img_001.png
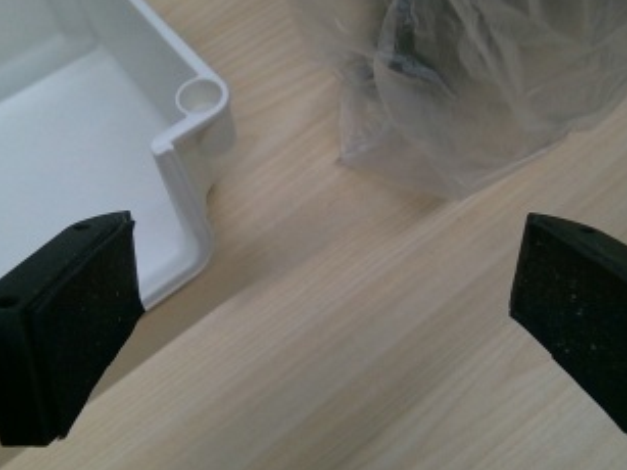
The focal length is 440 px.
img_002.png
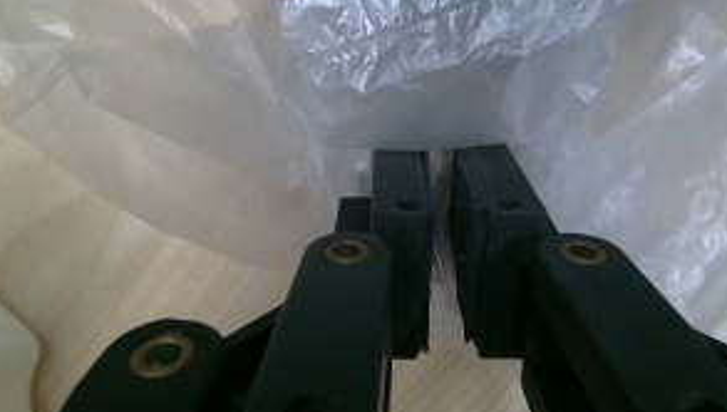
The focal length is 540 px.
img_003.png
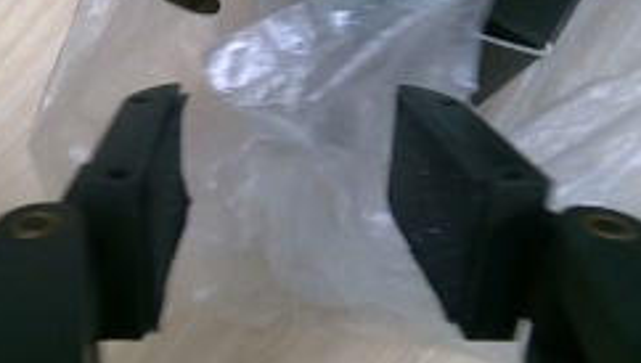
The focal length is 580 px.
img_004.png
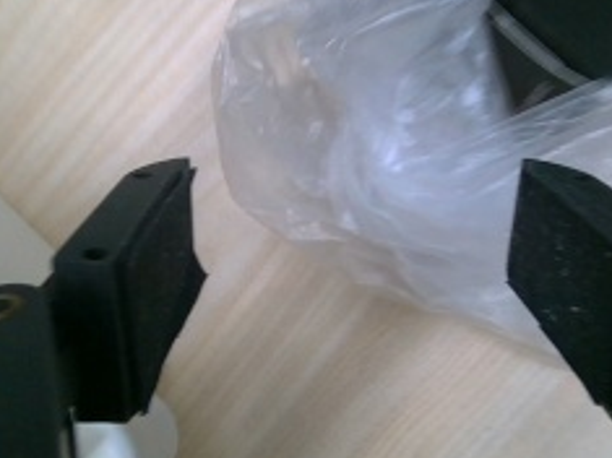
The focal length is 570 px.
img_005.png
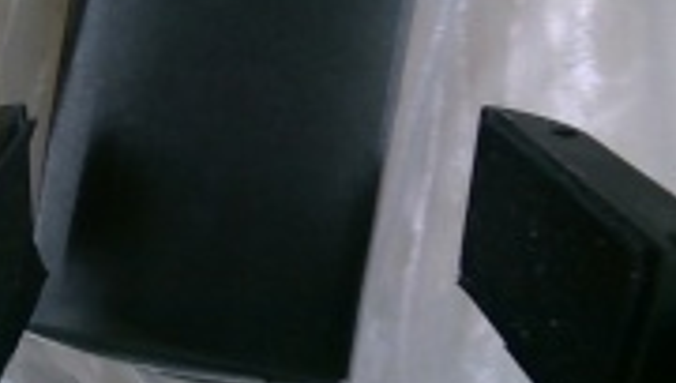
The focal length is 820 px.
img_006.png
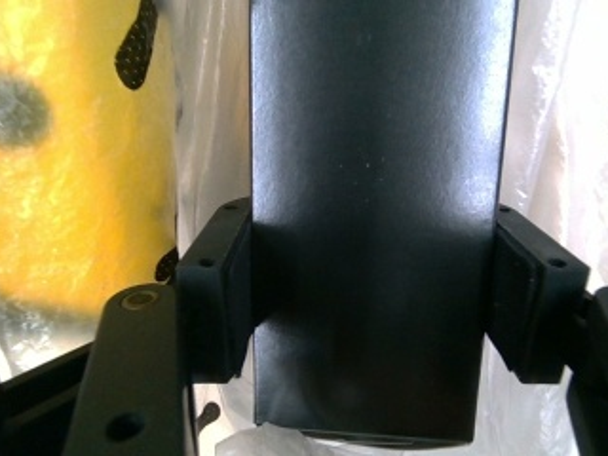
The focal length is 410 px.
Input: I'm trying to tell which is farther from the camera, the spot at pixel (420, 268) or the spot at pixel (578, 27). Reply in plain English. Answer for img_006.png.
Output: The spot at pixel (578, 27) is the more distant one.
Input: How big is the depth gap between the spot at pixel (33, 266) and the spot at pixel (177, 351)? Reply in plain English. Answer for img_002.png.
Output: My estimate is 6.5cm.
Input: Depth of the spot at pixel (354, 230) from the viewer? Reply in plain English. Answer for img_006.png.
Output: 9.0cm or so.
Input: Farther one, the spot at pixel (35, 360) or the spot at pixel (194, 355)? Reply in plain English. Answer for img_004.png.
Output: Looks like the spot at pixel (194, 355).
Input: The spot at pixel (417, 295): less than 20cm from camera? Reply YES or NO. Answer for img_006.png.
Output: YES
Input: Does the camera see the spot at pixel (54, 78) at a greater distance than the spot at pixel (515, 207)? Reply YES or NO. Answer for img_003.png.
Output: YES
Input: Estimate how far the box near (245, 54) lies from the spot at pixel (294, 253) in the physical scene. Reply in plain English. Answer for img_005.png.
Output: They're about 3.2cm apart.
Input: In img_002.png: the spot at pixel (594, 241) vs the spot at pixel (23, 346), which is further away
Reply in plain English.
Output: The spot at pixel (23, 346) is further.
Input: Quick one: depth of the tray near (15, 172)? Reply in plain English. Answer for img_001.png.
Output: I'd say 23.6cm.
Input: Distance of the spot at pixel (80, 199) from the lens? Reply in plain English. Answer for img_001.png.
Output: Roughly 23.0cm from the viewpoint.
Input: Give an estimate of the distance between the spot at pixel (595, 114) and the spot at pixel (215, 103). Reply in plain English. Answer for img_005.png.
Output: Just about 9.5cm.
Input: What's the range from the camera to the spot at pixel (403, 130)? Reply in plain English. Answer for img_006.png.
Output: Its depth is about 8.5cm.
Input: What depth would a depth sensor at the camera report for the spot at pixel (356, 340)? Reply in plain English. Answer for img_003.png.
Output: Somewhere near 15.6cm.
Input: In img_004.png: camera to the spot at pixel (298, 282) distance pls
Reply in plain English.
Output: Roughly 17.8cm from the viewpoint.
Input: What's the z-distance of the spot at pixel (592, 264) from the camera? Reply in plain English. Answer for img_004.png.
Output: Close to 8.0cm.
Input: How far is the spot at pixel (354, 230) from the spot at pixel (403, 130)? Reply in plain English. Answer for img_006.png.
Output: Approximately 2.4cm.
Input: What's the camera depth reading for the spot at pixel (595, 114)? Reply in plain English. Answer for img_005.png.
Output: Roughly 17.6cm from the viewpoint.
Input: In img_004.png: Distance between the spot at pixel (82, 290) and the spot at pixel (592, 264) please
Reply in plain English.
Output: Close to 7.0cm.
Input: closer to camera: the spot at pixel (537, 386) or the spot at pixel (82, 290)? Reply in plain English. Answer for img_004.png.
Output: Going with the spot at pixel (82, 290).
